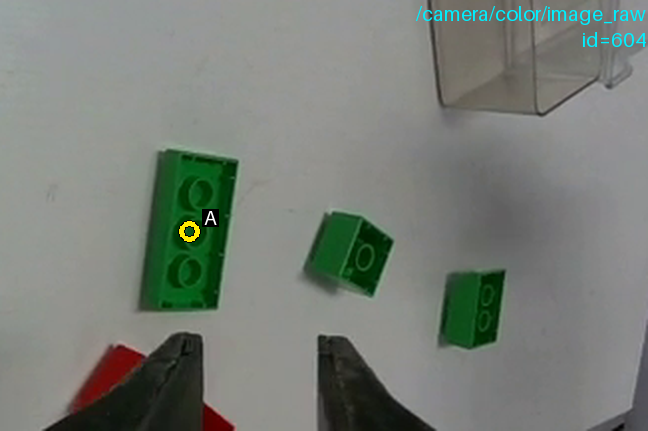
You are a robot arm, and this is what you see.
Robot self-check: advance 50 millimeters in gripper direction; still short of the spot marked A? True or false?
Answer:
True
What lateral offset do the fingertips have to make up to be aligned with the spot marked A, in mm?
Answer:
Left 34 millimeters
